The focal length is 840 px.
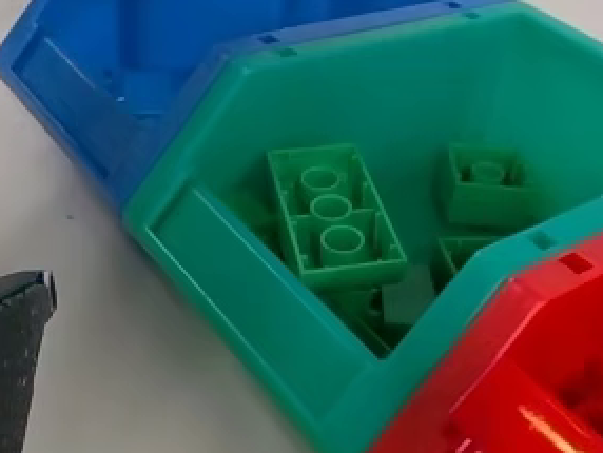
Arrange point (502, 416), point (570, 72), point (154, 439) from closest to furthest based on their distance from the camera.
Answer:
point (502, 416)
point (154, 439)
point (570, 72)

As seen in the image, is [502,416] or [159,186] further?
[159,186]

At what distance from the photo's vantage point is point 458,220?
1.047 feet

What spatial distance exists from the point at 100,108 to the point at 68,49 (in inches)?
2.51

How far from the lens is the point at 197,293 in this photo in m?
0.25

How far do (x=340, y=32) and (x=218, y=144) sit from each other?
61mm

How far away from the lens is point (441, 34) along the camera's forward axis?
1.005ft

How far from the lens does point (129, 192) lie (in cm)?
27.2

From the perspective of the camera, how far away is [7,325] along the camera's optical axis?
3.45 inches

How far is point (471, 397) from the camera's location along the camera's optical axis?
19.3cm

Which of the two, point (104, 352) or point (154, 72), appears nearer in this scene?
point (104, 352)

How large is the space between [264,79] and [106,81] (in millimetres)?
118

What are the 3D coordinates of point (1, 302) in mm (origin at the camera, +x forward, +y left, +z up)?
(88, 32, -8)

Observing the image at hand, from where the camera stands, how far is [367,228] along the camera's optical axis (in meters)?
0.26

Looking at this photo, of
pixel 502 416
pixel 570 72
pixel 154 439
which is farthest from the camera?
pixel 570 72

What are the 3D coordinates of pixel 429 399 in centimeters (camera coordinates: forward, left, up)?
(19.8, -3.0, -4.1)

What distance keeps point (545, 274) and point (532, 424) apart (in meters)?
0.04

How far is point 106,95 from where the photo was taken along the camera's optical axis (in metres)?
0.30

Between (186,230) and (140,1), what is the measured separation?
0.14m

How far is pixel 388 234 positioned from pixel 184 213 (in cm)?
6.3

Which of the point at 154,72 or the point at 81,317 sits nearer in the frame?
the point at 81,317

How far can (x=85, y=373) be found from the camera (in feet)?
0.85

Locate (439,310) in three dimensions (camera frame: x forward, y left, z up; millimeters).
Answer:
(204, -34, -20)
